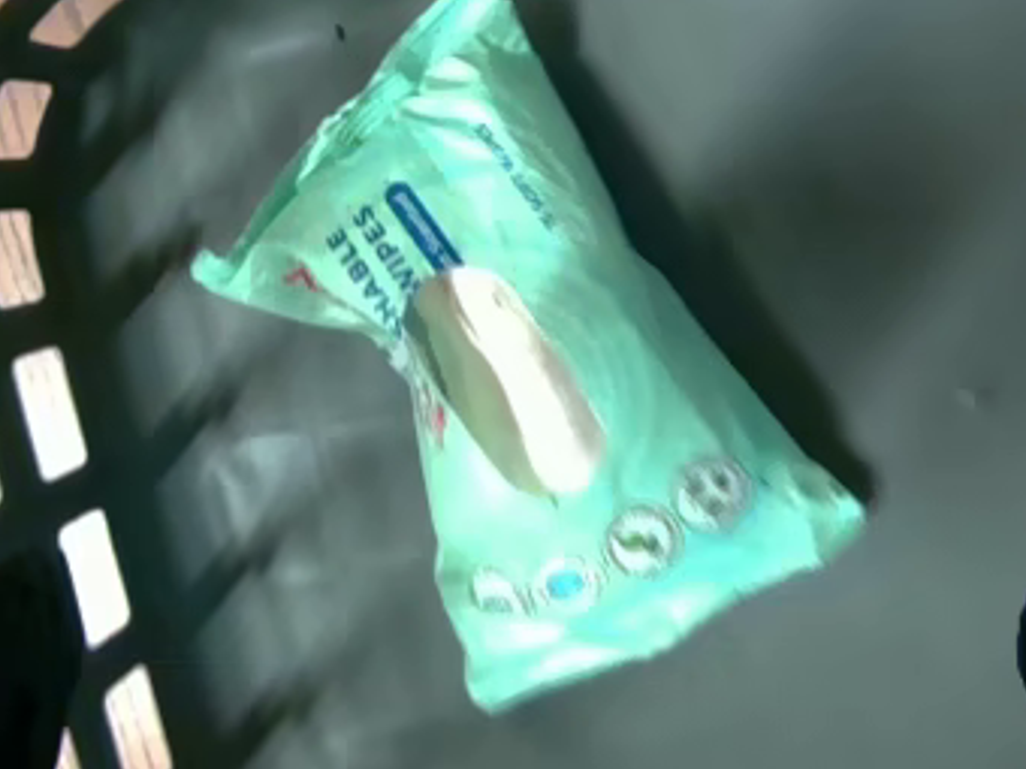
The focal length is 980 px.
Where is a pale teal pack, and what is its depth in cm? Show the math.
Location: (436, 182)
Endpoints: (334, 114), (687, 632)
Size in pixels = sqrt((687 - 334)**2 + (632 - 114)**2) = 627 px
True size ~ 11.1 cm
Distance = focal length * true size / size in pixels = 980 * 11.1 / 627 = 17.3 cm
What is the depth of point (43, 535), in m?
0.195
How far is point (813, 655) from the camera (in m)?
0.201
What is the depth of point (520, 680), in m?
0.176
